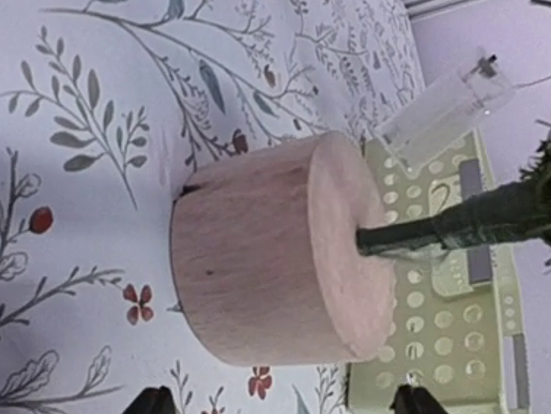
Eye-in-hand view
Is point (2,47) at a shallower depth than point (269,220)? yes
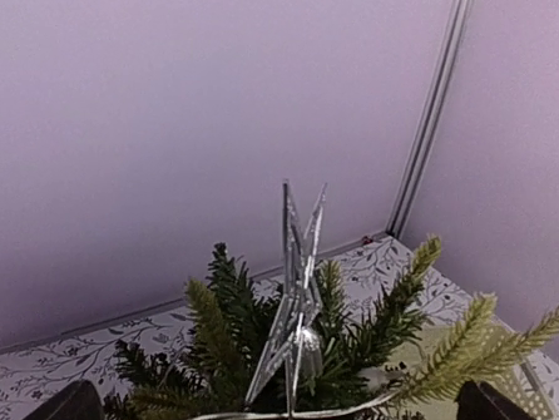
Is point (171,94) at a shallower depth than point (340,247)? yes
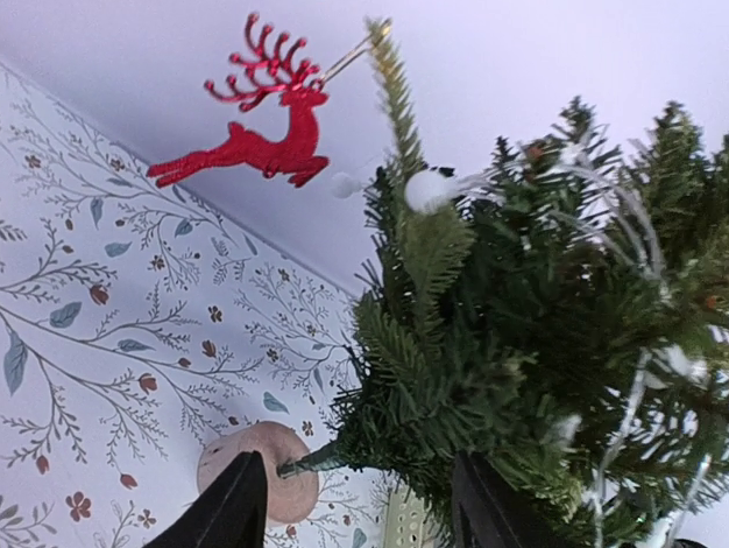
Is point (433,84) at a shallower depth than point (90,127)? no
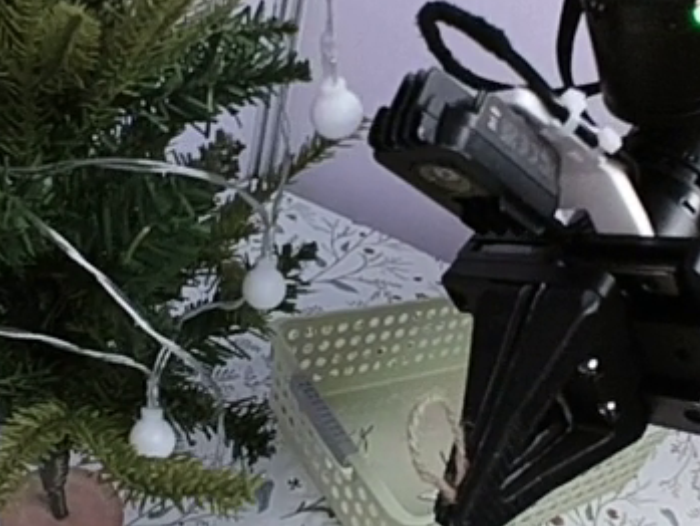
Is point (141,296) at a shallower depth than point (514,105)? no
